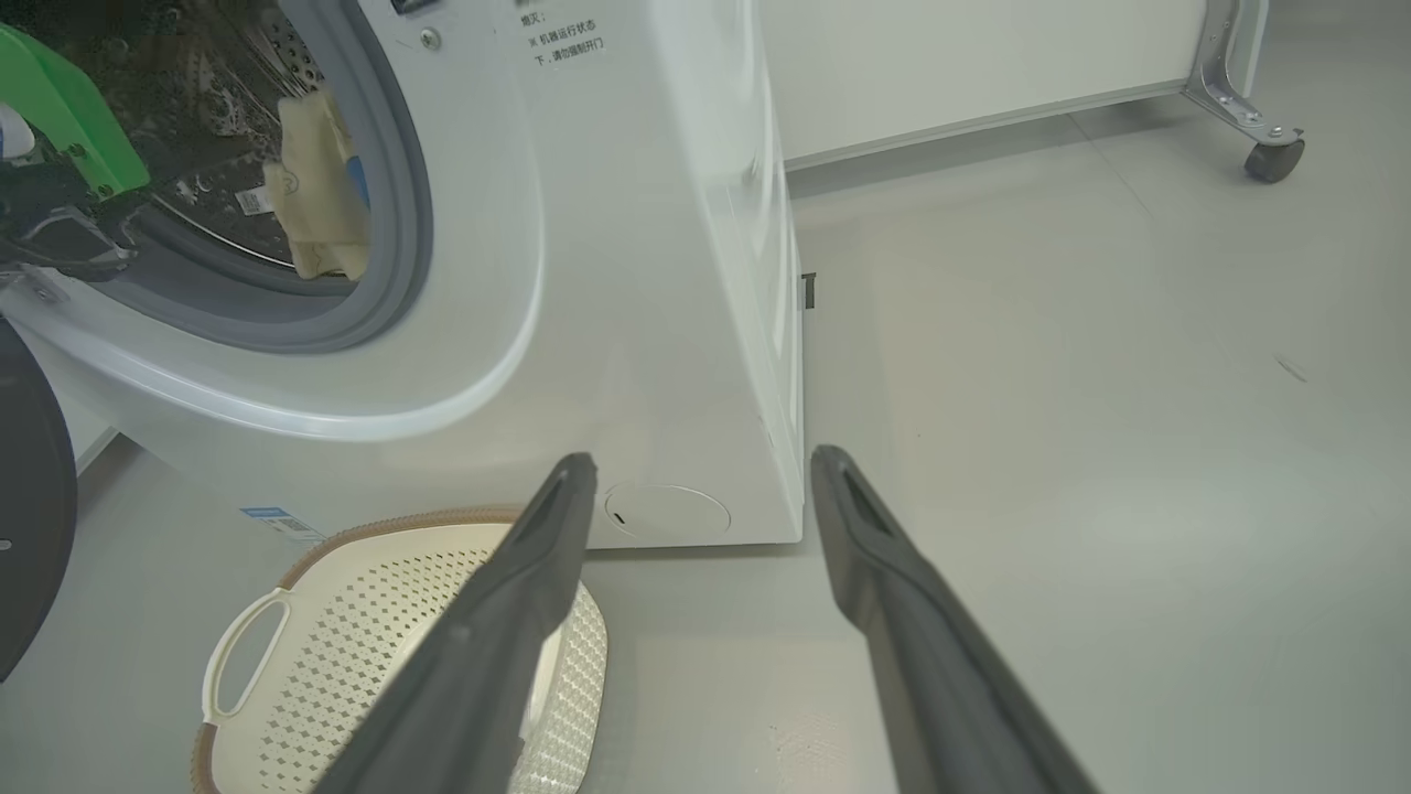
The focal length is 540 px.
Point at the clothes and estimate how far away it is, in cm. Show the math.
Position in the image: (321, 188)
Opposite edges: (293, 98), (333, 271)
Apparent size = √((333 − 293)² + (271 − 98)²) = 178 px
Physical size ≈ 12.4 cm
Depth = focal length × physical size / apparent size = 540 × 12.4 / 178 = 37.6 cm
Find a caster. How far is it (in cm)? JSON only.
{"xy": [1273, 154], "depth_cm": 63.6}
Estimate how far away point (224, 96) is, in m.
0.526
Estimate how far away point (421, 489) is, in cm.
47.9
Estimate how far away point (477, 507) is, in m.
0.492
